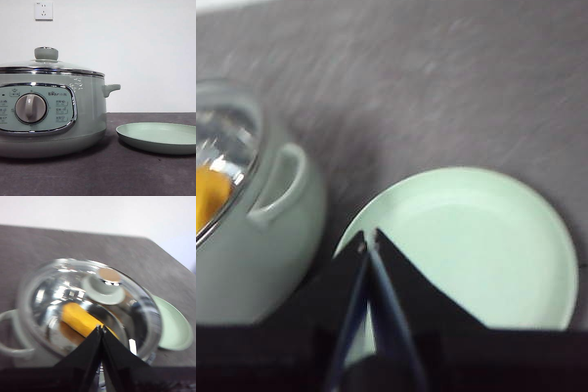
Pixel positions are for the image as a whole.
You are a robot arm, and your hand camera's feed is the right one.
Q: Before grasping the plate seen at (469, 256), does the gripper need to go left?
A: No
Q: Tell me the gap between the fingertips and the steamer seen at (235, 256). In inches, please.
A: approx 9.4 inches
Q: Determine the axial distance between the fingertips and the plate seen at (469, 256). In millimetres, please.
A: 206 millimetres from the fingertips.
